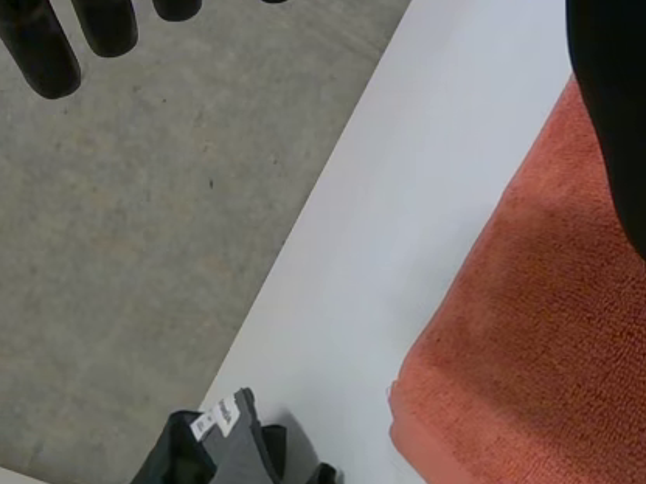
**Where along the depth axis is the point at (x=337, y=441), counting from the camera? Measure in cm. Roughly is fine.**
~35 centimeters

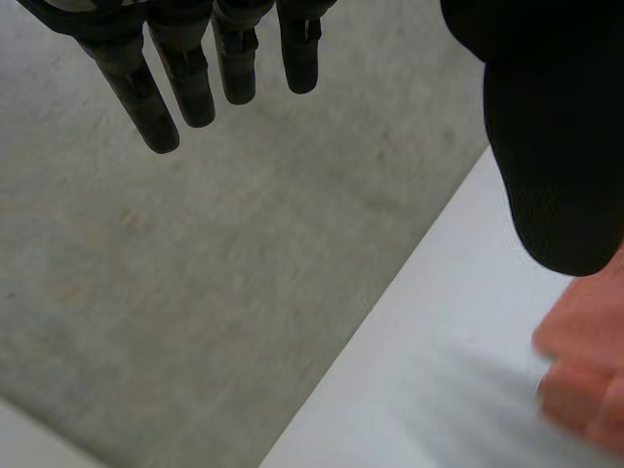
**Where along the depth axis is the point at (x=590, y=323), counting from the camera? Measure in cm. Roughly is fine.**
~26 centimeters

